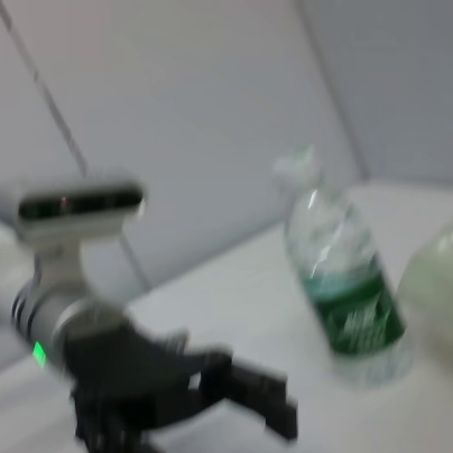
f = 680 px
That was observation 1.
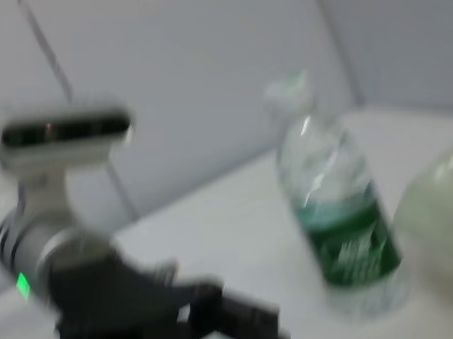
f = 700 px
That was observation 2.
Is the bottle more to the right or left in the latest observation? right
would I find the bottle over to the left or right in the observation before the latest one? right
